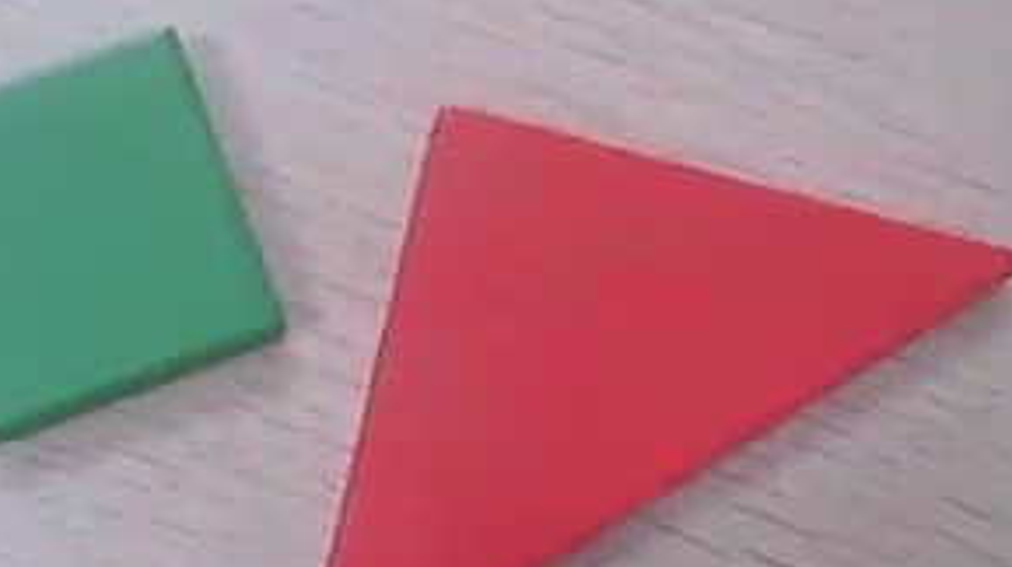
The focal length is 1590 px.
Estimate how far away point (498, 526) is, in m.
0.18
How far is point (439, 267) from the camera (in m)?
0.18
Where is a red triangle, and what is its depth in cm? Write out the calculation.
Pixel: (604, 376)
Edge pixels: (435, 120), (666, 488)
Apparent span = √((666 - 435)² + (488 - 120)²) = 434 px
Actual span ≈ 4.9 cm
Distance from the camera = focal length · actual span / apparent span = 1590 · 4.9 / 434 = 18.0 cm
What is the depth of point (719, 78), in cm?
18.4
